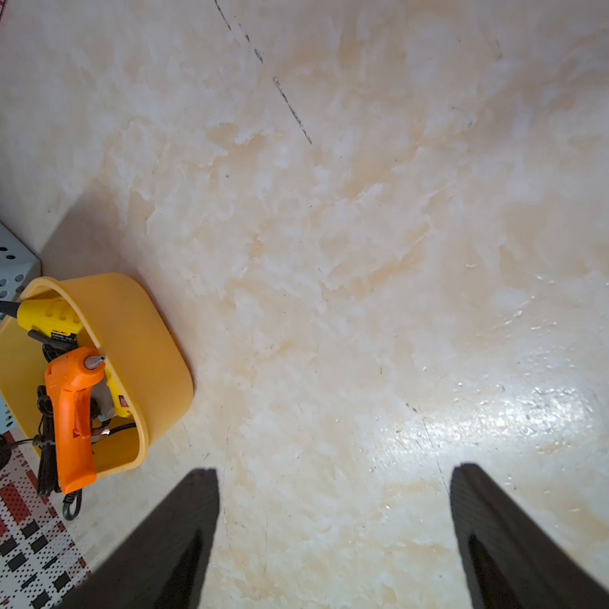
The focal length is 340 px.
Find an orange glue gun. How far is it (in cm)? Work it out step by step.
Location: (74, 371)
Endpoints: (64, 494), (77, 348)
Size in pixels = √((77 − 64)² + (494 − 348)²) = 147 px
Actual size ≈ 12.0 cm
Depth = focal length × actual size ÷ size in pixels = 340 × 12.0 ÷ 147 = 27.8 cm
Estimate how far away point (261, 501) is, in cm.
33.5
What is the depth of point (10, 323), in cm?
32.4
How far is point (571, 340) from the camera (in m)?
0.176
